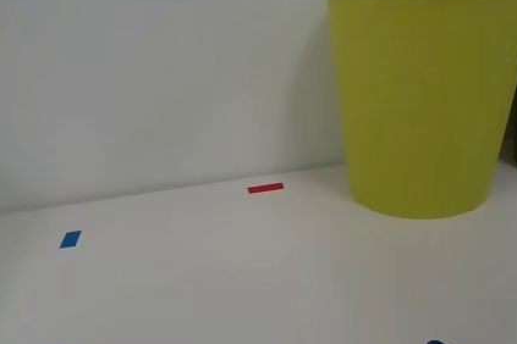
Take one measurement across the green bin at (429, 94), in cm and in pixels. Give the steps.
Real span: about 16.9 cm
Edges: (340, 103), (516, 85)
Span in pixels = sqrt((516 - 340)^2 + (103 - 85)^2) = 177 px
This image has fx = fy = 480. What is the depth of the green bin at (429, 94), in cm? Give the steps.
Distance = focal length * real span / span in pixels = 480 * 16.9 / 177 = 45.8 cm
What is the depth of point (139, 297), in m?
0.458
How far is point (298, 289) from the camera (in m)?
0.438
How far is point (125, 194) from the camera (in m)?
0.662
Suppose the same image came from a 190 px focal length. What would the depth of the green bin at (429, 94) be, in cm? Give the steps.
Distance = focal length * real span / span in pixels = 190 * 16.9 / 177 = 18.1 cm
